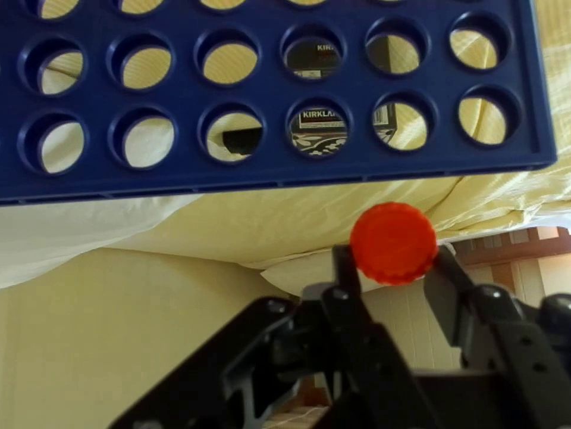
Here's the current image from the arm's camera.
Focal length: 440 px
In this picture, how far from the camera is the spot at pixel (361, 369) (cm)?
9cm
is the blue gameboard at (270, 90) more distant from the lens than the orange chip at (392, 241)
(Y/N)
Y
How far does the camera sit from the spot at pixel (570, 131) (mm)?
673mm
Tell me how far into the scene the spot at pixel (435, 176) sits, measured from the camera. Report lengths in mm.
183mm
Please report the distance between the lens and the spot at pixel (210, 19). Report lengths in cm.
19cm
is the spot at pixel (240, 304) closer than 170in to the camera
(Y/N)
Y
